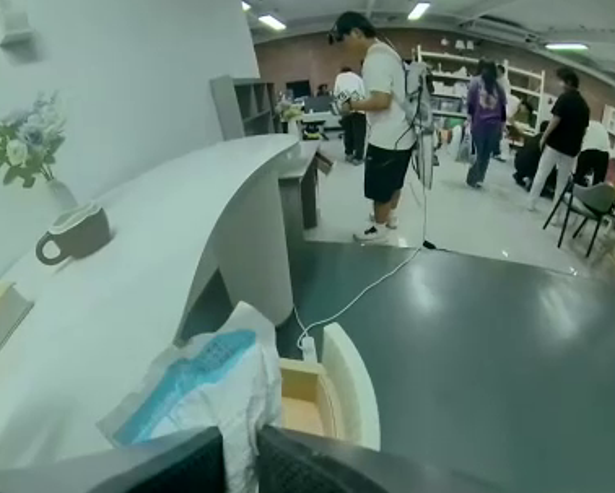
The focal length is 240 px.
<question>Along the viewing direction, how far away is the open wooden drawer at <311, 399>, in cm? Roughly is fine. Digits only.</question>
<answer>33</answer>
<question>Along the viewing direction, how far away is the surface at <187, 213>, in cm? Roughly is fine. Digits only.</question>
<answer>38</answer>
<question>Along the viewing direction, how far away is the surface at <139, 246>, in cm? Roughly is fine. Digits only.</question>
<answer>30</answer>
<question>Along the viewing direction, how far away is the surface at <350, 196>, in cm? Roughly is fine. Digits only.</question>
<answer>272</answer>
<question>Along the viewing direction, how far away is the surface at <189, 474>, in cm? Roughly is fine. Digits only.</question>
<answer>5</answer>
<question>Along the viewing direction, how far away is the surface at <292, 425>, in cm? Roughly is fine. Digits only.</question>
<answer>30</answer>
